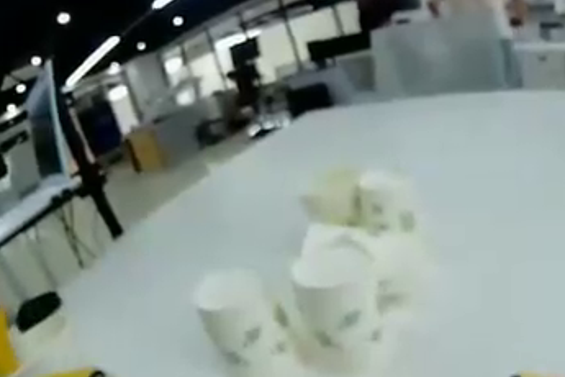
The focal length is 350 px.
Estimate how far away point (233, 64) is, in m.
4.631
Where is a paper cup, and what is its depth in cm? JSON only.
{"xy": [243, 318], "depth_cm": 22.0}
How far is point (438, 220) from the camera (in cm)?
38.3
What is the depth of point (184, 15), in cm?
495.3
